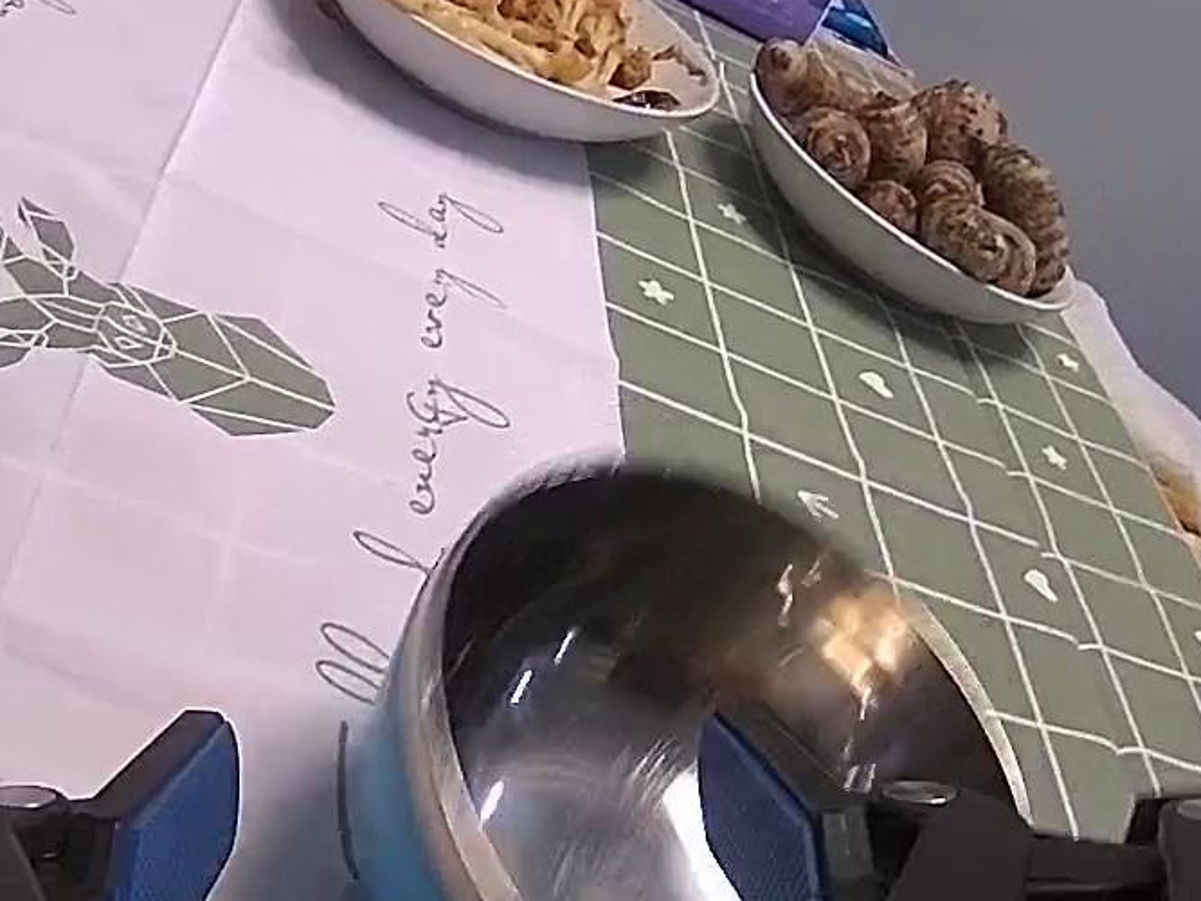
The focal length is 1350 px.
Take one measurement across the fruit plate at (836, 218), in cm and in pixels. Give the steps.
True size ≈ 14.2 cm
Opposite edges: (752, 140), (1018, 323)
Size in pixels = √((1018 - 752)² + (323 - 140)²) = 323 px
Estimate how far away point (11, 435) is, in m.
0.291
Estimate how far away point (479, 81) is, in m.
0.483
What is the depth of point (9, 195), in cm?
35.4
